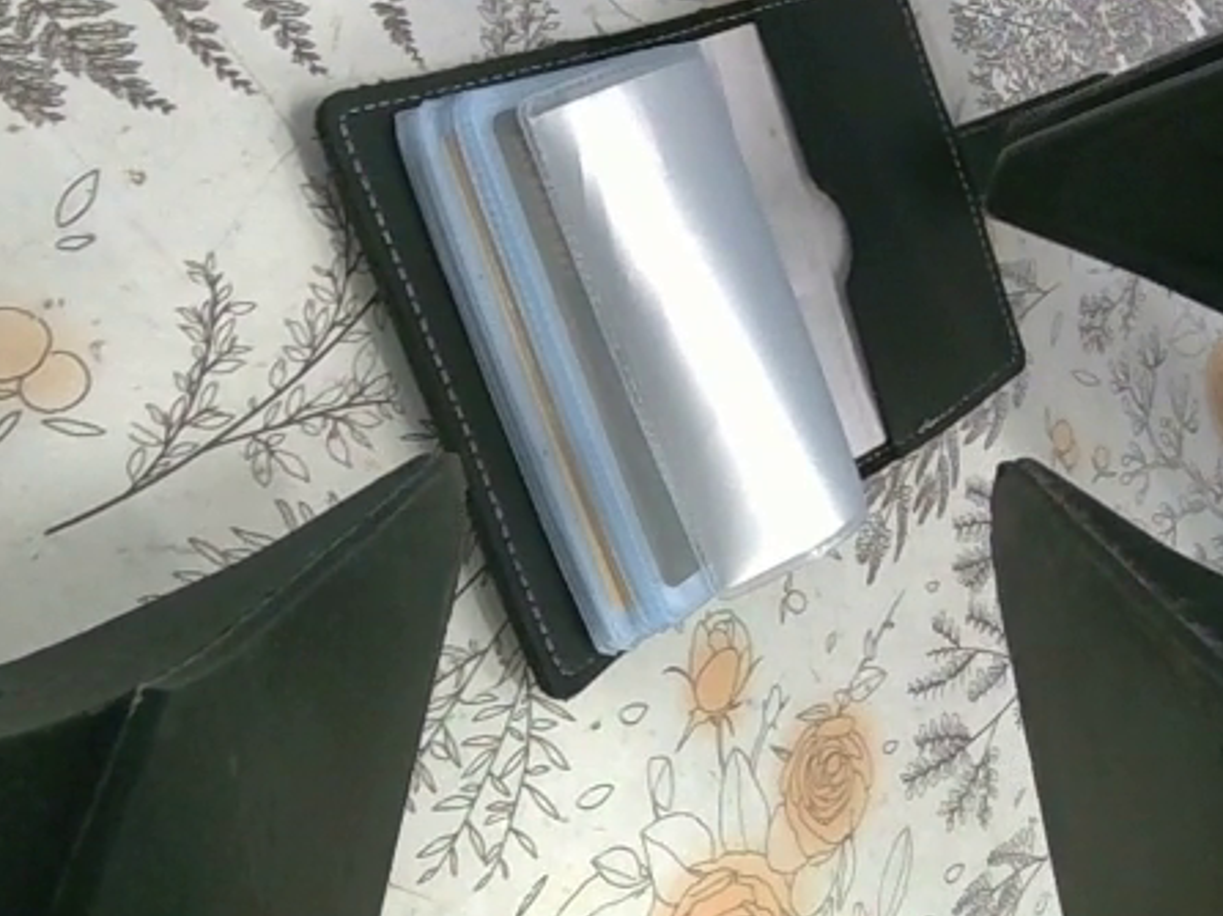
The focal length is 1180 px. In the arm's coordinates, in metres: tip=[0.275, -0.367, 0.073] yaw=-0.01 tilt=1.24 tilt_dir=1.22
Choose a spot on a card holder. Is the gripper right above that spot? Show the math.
Card holder: pixel (832, 26)
Spot straight below the gripper: (494, 502)
Offset right in the image ≈ 0.077 m
Offset up in the image ≈ 0.109 m
Image right, in the arm's axes = (cos(yaw), sin(yaw)) = (cos(-0.01), sin(-0.01)) = (1.000, -0.010)
Image up, in the arm's axes = (-sin(yaw), cos(yaw)) = (0.010, 1.000)
Move = offset right × image right + offset up × image up = 0.077 × (1.000, -0.010) + 0.109 × (0.010, 1.000) = (0.078, 0.108) m
Target = tip + move = (0.275, -0.367) + (0.078, 0.108) = (0.353, -0.259) m
Length of the move = √(0.078² + 0.108²) = 0.133 m
Lined up (within 0.02 m)? 0.133 ≥ 0.02, so no
